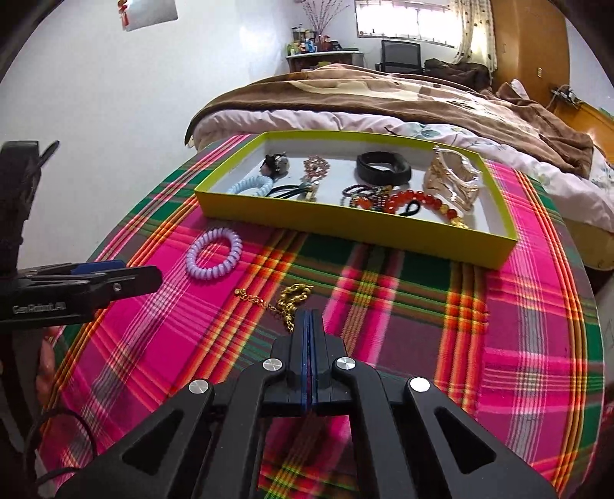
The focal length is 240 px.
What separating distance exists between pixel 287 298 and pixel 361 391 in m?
0.098

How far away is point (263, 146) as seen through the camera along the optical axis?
0.294 meters

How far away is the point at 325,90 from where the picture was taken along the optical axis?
2.478 ft

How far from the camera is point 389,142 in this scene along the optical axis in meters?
0.243

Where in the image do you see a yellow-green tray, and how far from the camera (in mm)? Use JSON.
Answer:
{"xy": [345, 227], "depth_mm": 170}

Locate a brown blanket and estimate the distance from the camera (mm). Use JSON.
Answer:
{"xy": [384, 92], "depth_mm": 762}

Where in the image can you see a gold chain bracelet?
(286,301)

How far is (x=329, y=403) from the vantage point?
2.56 inches

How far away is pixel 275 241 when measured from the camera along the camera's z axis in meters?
0.192

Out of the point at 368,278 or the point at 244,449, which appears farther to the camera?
the point at 368,278

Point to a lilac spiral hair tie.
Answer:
(214, 253)

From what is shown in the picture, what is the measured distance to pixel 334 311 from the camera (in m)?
0.144

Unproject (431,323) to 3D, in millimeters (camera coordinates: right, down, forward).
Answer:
(78, 40, 128)

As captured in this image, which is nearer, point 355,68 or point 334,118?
point 334,118

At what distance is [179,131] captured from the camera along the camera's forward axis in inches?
47.64

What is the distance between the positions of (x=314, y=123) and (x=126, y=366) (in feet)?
2.164

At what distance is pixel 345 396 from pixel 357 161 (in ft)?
0.758

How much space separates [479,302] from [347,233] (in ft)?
0.367

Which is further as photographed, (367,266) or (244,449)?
(367,266)

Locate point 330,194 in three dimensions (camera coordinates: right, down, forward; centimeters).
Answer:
(2.4, -6.1, 22.2)

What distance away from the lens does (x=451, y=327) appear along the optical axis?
0.403 feet
